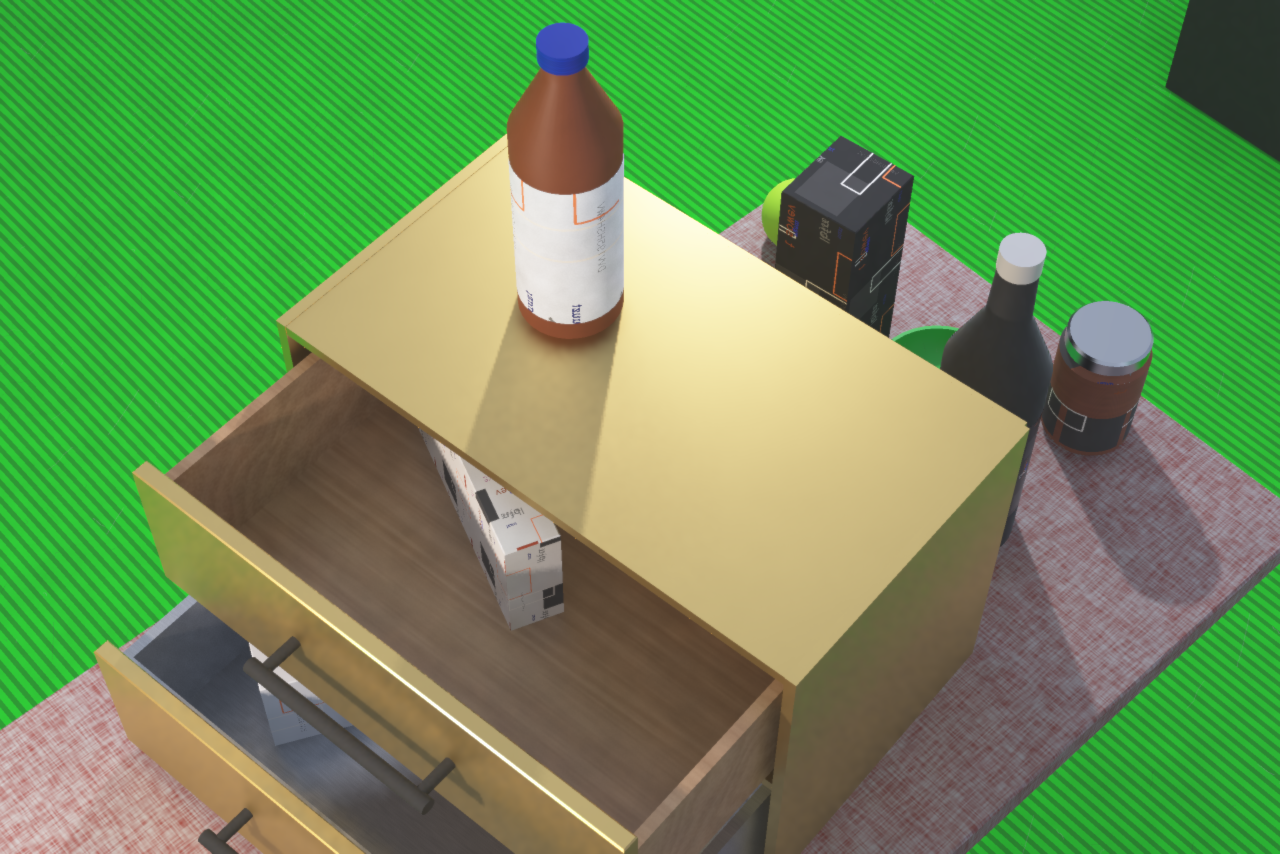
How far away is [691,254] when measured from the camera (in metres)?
1.377

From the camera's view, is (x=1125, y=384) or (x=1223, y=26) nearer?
(x=1125, y=384)

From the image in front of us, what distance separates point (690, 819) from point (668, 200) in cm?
152.0

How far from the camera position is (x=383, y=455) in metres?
1.433

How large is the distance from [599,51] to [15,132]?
77.7cm

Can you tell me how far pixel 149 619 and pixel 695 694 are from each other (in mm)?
1092

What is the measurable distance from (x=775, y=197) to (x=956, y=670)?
439 millimetres

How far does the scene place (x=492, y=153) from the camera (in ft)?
4.700

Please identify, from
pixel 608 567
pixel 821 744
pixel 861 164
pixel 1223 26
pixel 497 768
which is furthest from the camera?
pixel 1223 26

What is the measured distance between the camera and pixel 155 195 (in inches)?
103.73

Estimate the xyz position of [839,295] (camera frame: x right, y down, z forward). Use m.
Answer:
(0.148, -0.098, 1.535)

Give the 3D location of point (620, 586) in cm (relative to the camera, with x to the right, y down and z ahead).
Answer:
(-1.3, 10.5, 136.9)

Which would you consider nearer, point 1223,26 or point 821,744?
point 821,744

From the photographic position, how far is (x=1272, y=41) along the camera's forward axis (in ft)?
8.432

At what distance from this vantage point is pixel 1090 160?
8.791ft

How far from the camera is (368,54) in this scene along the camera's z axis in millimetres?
2795

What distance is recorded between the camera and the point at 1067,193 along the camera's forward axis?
2.644m

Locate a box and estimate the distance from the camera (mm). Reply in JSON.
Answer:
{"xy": [847, 231], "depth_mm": 1480}
